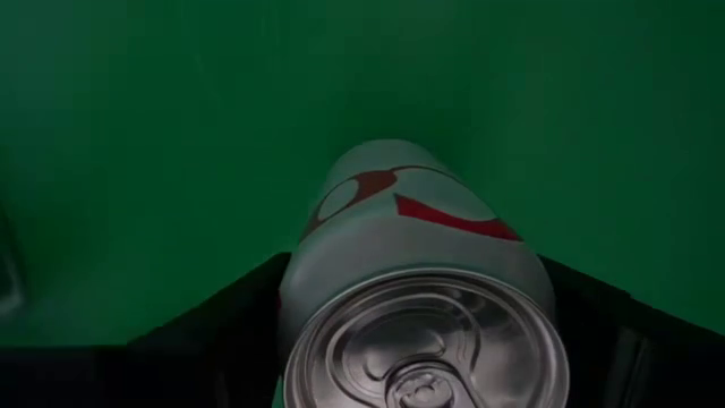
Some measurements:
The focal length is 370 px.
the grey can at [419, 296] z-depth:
6.9 centimeters
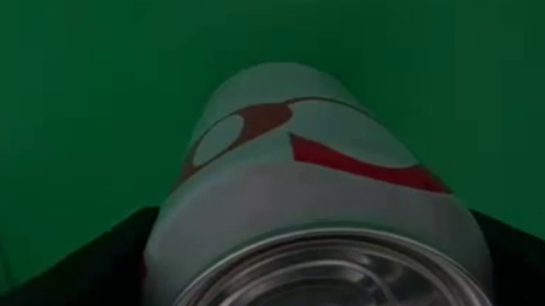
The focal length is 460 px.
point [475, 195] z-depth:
22.3 centimeters
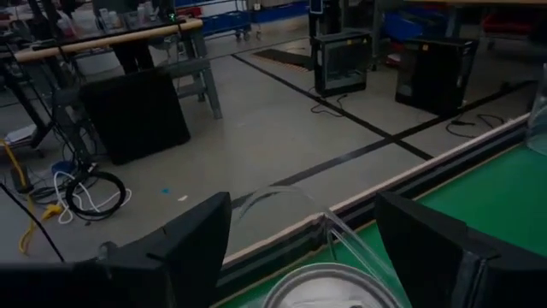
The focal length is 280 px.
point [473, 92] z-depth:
247.9 centimeters
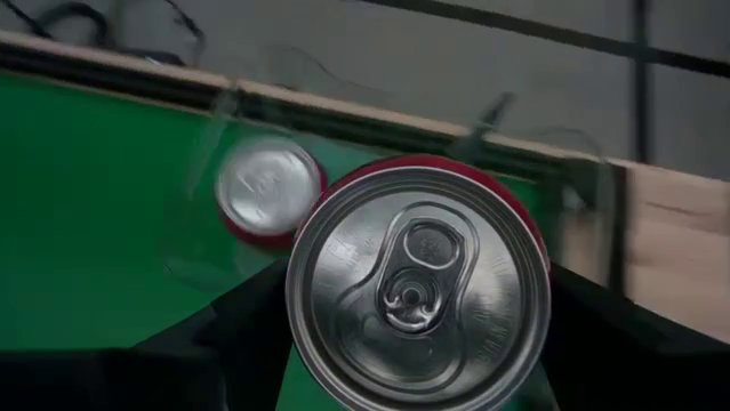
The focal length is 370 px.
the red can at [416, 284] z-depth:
8.3 centimeters
